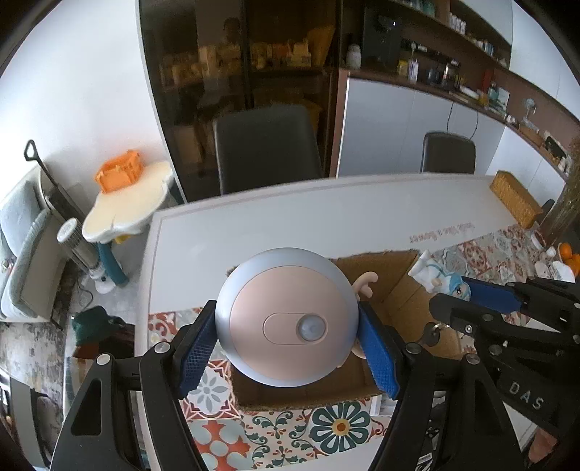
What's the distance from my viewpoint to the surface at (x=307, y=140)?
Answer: 0.783 meters.
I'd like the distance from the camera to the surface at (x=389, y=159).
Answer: 1.076 meters.
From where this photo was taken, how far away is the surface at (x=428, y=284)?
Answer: 0.118 meters.
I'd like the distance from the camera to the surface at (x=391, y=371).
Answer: 0.061 meters.
